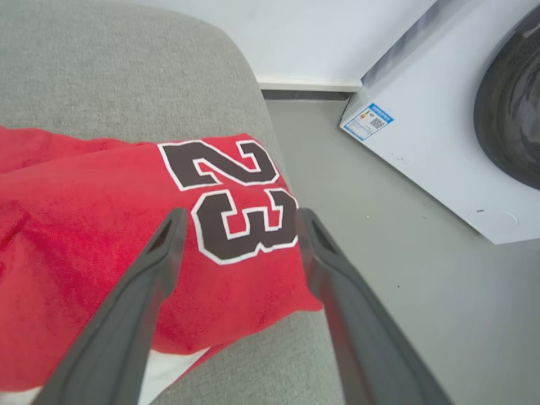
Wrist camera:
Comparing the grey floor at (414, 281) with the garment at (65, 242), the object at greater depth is the grey floor.
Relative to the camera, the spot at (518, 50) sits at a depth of 509 mm.
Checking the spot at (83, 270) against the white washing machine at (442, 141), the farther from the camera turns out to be the white washing machine at (442, 141).
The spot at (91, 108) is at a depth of 182 mm.
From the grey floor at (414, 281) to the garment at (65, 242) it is 829 mm.
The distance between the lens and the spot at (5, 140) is 135 mm.
